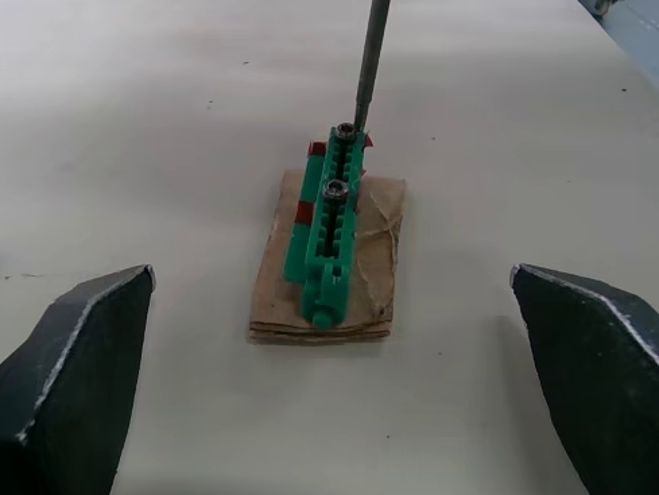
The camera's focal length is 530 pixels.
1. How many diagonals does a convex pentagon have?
A convex pentagon has five diagonals.
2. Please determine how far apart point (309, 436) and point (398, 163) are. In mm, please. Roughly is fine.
Somewhere around 73 millimetres.
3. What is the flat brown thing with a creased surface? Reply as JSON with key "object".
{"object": "piece of folded cardboard"}
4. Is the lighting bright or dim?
Somewhat dim and soft
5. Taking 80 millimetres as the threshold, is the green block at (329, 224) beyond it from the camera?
yes
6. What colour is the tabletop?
Off-white or light grey
